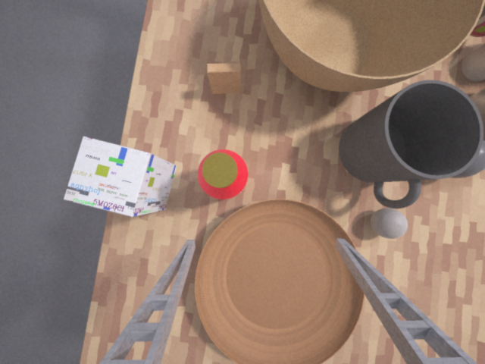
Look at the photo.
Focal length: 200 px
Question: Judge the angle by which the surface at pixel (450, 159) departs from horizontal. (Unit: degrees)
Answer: 89

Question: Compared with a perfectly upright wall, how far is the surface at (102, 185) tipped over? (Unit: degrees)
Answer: 90

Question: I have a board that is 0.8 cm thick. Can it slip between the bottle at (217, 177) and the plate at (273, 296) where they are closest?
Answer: yes

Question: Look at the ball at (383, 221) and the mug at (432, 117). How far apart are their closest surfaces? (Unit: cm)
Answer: 1.2

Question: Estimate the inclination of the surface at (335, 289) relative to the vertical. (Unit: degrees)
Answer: 66

